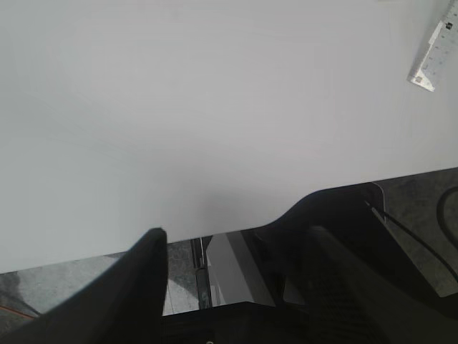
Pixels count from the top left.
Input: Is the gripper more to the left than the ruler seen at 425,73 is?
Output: yes
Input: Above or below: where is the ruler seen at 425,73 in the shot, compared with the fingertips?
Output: above
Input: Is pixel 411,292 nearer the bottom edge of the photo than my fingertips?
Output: yes
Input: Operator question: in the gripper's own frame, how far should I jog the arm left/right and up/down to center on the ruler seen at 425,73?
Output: 17.8 centimetres to the right, 3.0 centimetres up
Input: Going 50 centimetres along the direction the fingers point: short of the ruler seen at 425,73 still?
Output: no
